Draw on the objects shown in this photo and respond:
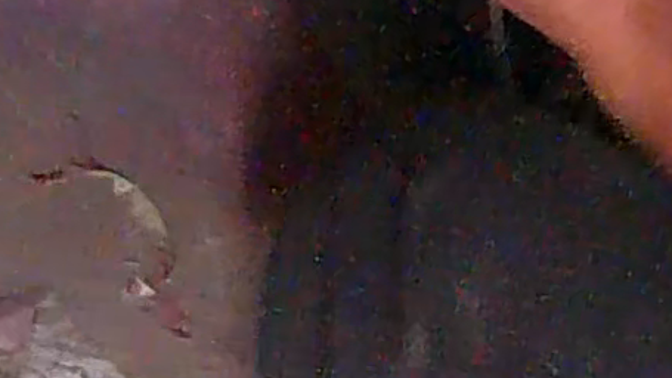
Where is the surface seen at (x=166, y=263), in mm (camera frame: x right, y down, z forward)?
(-143, 63, 721)

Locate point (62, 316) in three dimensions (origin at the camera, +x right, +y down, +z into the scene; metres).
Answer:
(-0.224, 0.105, 0.701)

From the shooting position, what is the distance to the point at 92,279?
2.350ft

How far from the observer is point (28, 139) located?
31.37 inches

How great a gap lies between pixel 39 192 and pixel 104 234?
72 millimetres

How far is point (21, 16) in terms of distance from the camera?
0.870 m

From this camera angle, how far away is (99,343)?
0.690 m

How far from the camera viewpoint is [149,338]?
692 millimetres

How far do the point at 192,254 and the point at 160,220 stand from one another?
0.139 feet

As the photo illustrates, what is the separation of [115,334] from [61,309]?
52 millimetres

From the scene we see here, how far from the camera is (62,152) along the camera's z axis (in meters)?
0.786

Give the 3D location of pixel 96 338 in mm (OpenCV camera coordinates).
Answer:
(-194, 122, 691)

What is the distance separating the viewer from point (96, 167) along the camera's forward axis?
765 mm

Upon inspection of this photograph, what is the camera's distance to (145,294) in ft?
2.323

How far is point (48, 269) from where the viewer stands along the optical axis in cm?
72.0
